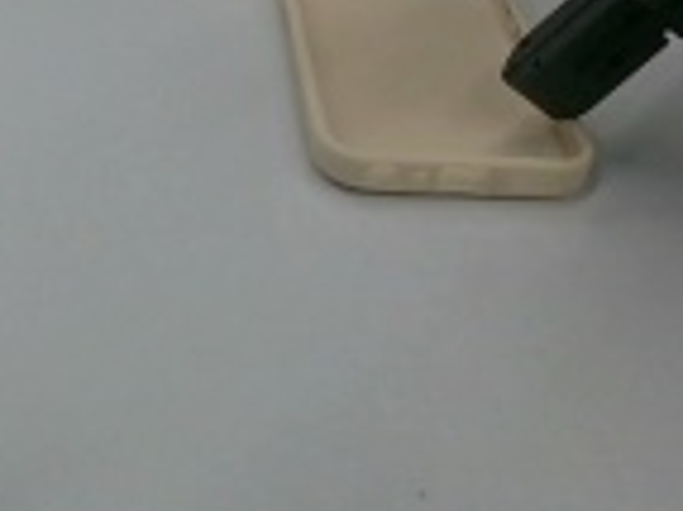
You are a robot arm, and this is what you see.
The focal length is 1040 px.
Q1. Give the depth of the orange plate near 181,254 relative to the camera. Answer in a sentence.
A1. There isn't an orange plate in this view.

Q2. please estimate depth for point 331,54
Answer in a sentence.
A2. I'd say 355 mm.

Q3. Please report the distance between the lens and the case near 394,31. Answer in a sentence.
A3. The camera is 374 mm from the case near 394,31.

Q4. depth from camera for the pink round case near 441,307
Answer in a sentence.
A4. This image doesn't seem to have a pink round case in it.

